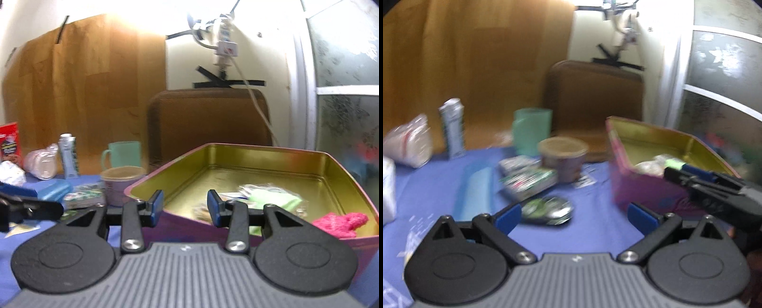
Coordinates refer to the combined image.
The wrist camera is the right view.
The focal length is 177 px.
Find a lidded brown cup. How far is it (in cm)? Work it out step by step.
Location: (562, 163)
Opposite edges: (539, 151), (582, 165)
Size in pixels = sqrt((582 - 539)**2 + (165 - 151)**2) = 45 px
Real size ~ 7.7 cm
Depth = focal length * real size / size in pixels = 177 * 7.7 / 45 = 30.3 cm
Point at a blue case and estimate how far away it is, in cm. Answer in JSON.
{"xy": [475, 189], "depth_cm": 25.0}
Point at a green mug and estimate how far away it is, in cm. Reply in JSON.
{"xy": [532, 130], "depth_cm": 36.7}
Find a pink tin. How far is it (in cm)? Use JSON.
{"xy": [640, 191], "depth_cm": 23.4}
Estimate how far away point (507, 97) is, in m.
0.421
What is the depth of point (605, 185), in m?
0.305
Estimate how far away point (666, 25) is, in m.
0.491
